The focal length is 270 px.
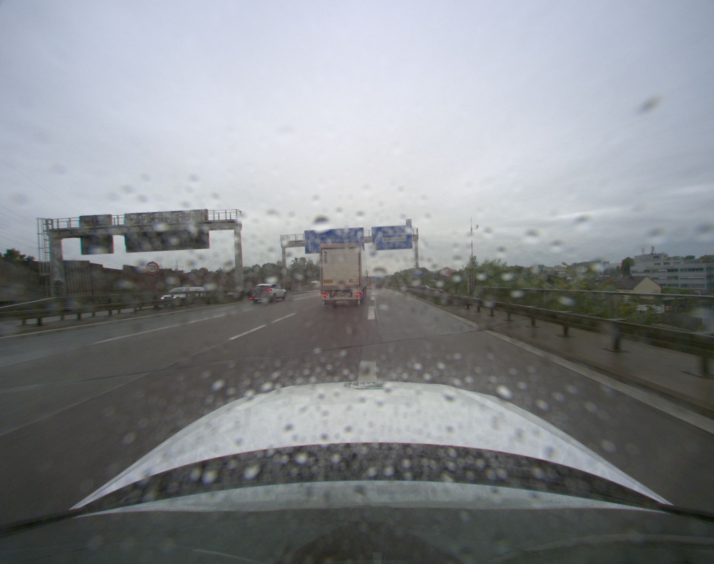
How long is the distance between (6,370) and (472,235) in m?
18.4

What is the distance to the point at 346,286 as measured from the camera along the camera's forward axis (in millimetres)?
15534

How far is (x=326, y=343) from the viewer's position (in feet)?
21.8

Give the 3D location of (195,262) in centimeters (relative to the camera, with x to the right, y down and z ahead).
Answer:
(-1115, -122, 1793)

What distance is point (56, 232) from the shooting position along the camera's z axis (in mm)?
27832

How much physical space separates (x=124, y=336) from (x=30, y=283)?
31189 mm

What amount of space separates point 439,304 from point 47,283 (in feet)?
128

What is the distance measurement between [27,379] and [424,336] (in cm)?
779

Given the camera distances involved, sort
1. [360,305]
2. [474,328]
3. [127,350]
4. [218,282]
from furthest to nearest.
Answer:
[218,282] > [360,305] > [474,328] > [127,350]

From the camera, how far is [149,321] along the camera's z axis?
1149 centimetres

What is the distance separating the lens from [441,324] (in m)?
9.13

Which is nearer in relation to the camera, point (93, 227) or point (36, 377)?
point (36, 377)

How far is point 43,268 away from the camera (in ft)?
89.4

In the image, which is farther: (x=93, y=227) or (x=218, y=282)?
(x=218, y=282)

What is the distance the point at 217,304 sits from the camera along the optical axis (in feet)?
68.1

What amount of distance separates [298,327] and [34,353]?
608 cm

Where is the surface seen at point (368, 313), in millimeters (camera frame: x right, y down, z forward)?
(311, 1566, 12702)

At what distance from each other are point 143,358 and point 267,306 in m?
12.9

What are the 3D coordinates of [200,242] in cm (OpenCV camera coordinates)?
(-1702, -392, 2808)

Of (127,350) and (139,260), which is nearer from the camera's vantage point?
(127,350)

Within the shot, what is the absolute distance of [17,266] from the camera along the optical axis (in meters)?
25.6

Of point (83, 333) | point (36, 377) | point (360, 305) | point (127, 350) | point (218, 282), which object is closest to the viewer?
point (36, 377)

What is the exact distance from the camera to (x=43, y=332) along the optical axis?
30.3 feet
